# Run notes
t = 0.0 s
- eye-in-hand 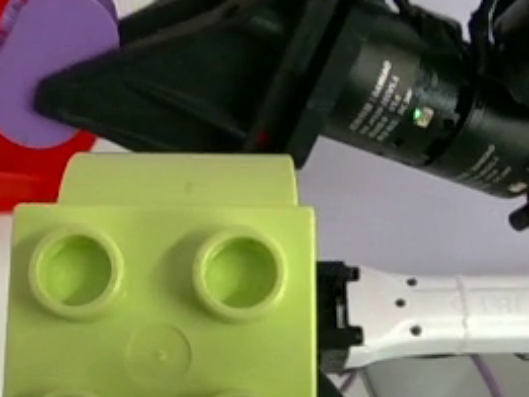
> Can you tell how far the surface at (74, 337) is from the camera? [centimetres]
Approx. 8.3 cm
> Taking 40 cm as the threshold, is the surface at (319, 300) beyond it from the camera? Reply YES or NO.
YES
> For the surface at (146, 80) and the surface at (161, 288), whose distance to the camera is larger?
The surface at (146, 80)
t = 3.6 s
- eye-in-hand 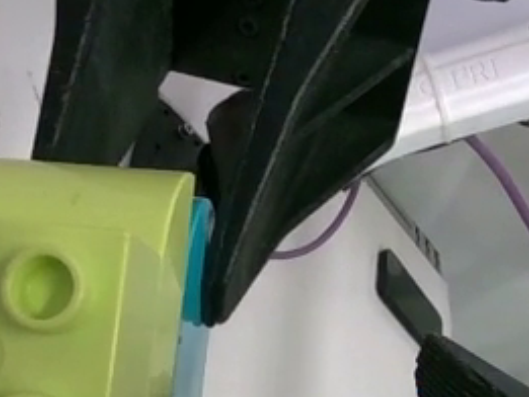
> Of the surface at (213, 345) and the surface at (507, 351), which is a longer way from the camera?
The surface at (507, 351)
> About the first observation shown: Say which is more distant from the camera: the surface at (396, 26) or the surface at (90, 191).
The surface at (396, 26)
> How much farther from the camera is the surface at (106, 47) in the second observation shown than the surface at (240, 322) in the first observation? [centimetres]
7.5 cm
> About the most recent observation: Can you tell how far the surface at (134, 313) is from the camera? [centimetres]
Approx. 8.4 cm
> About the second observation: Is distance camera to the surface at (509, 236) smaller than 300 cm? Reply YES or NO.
YES
